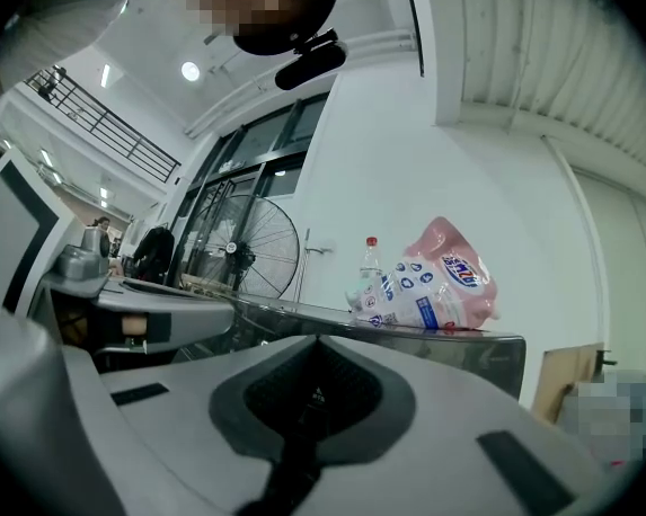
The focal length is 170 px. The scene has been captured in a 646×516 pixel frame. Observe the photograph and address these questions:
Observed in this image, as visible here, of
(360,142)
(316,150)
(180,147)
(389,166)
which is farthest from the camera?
(180,147)

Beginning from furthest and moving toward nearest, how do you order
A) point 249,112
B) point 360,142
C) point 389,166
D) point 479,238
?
1. point 249,112
2. point 360,142
3. point 389,166
4. point 479,238

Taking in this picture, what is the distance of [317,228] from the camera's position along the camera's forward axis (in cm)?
117.8

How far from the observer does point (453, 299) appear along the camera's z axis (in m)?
0.218

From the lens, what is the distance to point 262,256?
3.472ft

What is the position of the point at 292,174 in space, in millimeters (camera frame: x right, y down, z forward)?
(-403, -1113, 2091)

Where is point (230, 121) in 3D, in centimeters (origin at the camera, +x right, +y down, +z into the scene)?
(-232.8, -344.4, 324.7)

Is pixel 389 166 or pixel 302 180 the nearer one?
pixel 389 166

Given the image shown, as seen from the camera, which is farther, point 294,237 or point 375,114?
point 375,114

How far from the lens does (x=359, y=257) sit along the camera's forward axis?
1.006 meters

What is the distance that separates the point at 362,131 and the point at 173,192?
4305mm

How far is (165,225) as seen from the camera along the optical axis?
2442 mm

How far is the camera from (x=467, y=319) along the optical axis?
8.20 inches

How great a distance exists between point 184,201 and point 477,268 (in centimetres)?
485.1

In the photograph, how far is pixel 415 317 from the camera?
9.12 inches

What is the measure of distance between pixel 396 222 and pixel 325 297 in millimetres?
632

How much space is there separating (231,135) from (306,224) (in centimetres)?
457.7

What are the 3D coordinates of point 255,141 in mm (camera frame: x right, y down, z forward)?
(-1379, -2378, 2915)

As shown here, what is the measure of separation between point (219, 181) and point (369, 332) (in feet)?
11.413

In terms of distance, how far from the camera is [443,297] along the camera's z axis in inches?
8.78

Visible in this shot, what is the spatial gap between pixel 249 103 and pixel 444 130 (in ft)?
13.928

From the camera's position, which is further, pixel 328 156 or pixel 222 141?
pixel 222 141

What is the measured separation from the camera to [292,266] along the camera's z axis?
99.9 cm
